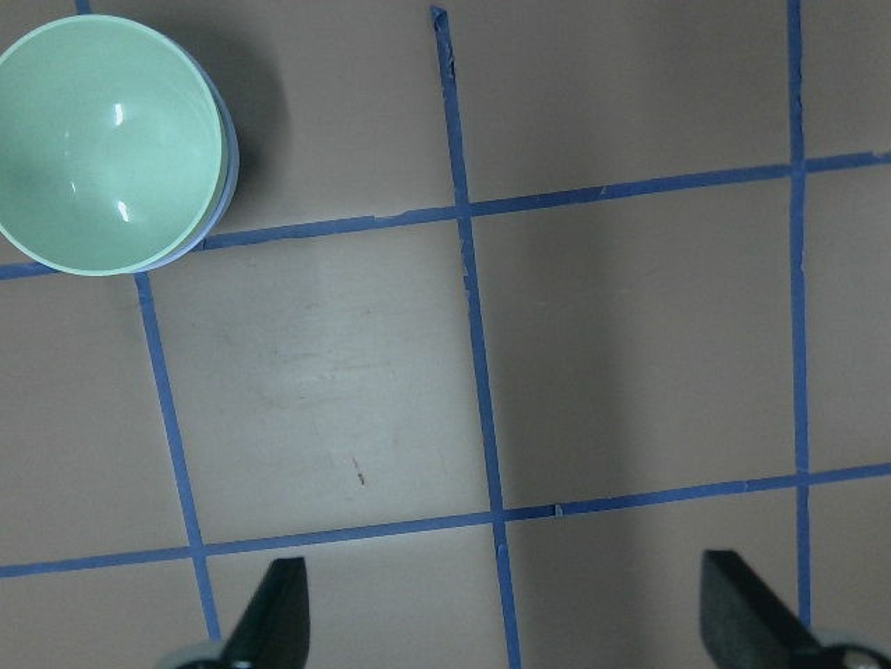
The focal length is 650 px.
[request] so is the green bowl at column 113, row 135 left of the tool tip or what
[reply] Yes.
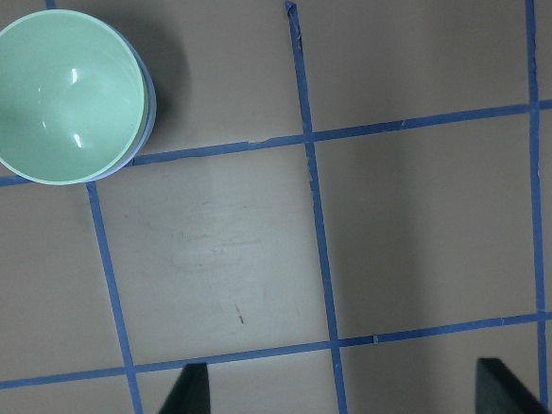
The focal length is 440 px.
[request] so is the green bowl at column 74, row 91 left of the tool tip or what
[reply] Yes.
